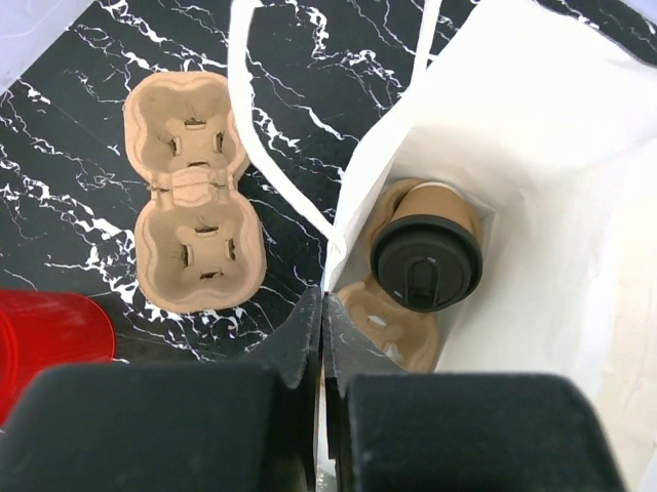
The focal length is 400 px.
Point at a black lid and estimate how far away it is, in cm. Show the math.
Position in the image: (425, 260)
Opposite edges: (372, 263), (481, 263)
Apparent size = 481 - 372 = 109 px
Physical size: about 8.6 cm
Depth = focal length * physical size / apparent size = 400 * 8.6 / 109 = 31.6 cm
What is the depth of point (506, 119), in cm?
24.5
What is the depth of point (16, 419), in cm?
3.2
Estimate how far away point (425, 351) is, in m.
0.354
